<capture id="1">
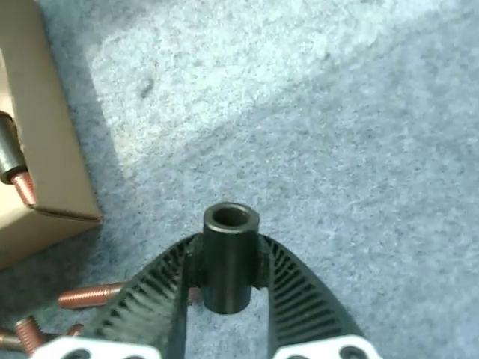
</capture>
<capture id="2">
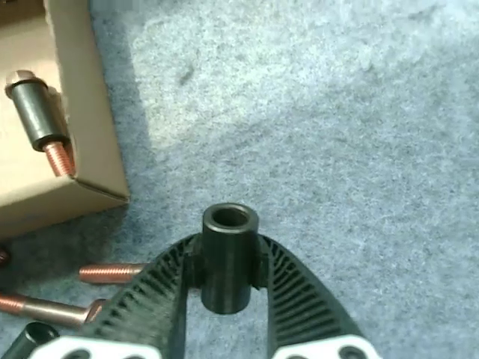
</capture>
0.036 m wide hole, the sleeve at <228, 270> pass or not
Yep.
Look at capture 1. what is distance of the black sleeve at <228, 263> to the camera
It's about 0.11 m away.
